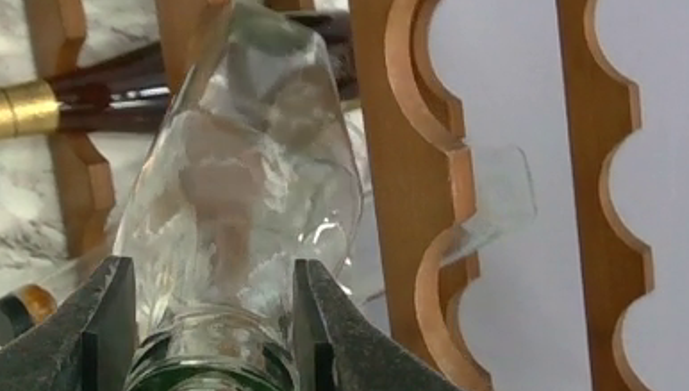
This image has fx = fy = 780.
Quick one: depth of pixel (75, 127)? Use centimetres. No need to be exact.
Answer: 40
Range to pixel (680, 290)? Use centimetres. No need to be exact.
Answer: 58
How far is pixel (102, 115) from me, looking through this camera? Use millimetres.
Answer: 409
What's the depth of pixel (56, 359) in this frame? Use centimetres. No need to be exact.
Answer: 9
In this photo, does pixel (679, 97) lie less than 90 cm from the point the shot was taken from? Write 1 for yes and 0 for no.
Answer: 1
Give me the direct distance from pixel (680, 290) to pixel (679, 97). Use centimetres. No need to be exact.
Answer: 14
